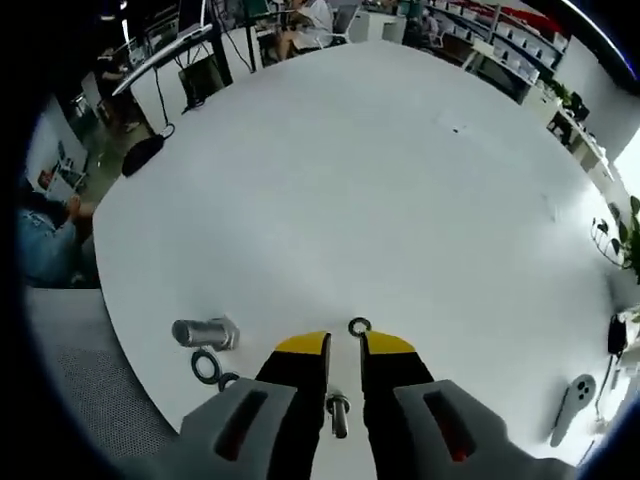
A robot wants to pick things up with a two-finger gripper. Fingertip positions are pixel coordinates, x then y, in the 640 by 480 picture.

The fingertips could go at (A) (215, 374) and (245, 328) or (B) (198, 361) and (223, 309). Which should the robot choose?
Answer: B

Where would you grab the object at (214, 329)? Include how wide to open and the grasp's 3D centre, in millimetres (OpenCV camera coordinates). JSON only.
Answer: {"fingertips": [[205, 308], [209, 360]], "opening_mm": 41, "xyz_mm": [-98, 71, 125]}

